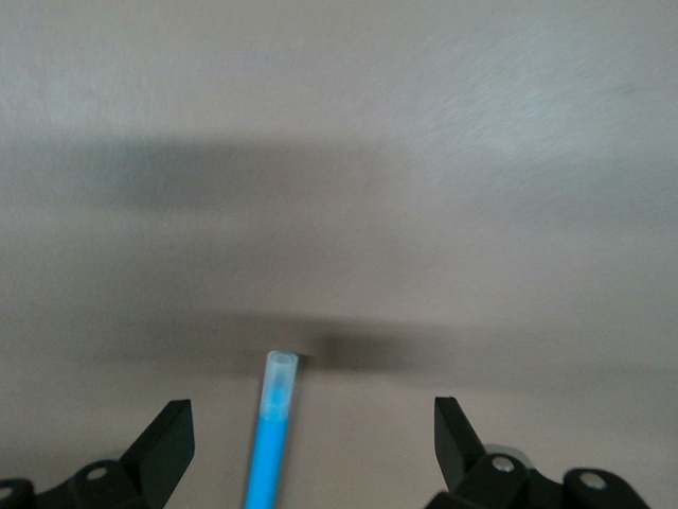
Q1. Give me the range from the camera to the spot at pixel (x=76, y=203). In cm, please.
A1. It's 19.3 centimeters away.

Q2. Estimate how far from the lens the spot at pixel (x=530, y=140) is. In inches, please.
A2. That's 7.2 inches.

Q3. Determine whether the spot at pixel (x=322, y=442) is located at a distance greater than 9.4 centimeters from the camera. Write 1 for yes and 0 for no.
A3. 1

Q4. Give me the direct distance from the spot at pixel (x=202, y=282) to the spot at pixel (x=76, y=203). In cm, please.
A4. That's roughly 6.9 centimeters.

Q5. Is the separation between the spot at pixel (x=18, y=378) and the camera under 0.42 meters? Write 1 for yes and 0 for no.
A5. 1

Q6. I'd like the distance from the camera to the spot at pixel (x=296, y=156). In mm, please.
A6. That's 185 millimeters.

